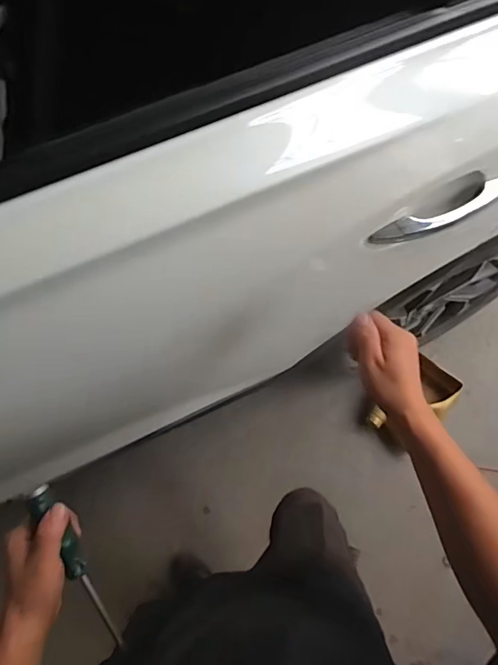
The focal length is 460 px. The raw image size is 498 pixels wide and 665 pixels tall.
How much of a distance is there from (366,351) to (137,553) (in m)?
1.102

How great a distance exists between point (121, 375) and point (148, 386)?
6.1cm

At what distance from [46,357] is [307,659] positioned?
2.159ft

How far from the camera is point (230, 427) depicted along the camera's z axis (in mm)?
1442

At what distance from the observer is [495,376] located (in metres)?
1.593

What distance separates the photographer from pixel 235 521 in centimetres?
139.3

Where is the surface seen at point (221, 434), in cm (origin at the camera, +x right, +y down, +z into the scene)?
(-8.4, 31.9, 143.4)

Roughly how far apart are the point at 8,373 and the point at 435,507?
716 mm

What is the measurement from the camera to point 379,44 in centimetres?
49.8

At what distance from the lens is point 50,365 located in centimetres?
84.8

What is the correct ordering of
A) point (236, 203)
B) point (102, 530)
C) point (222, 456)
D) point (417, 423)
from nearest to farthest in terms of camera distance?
point (417, 423)
point (236, 203)
point (102, 530)
point (222, 456)

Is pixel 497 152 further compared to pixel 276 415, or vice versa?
pixel 276 415

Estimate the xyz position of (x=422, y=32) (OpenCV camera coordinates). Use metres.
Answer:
(0.189, -0.327, 0.502)

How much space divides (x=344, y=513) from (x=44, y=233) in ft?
4.159

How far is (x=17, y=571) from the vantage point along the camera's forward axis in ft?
1.382

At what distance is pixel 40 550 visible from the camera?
41.6cm

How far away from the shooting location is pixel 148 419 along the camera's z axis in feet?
3.232

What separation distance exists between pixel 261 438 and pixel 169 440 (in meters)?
0.286

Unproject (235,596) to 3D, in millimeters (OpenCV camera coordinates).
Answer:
(-16, 315, 549)

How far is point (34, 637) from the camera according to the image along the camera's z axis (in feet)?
1.361

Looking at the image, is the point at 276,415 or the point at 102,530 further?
the point at 276,415

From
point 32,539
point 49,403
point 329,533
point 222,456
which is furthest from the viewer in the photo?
point 222,456

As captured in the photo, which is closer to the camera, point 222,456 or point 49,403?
point 49,403
